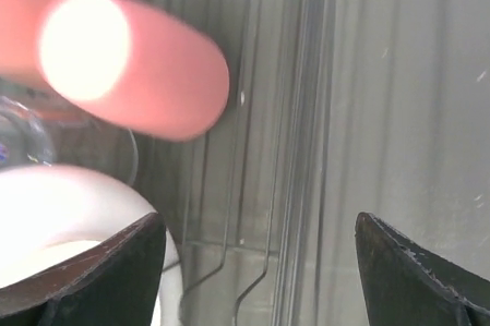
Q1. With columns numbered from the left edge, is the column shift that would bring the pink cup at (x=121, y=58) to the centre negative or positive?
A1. positive

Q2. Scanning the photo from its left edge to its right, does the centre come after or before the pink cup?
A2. after

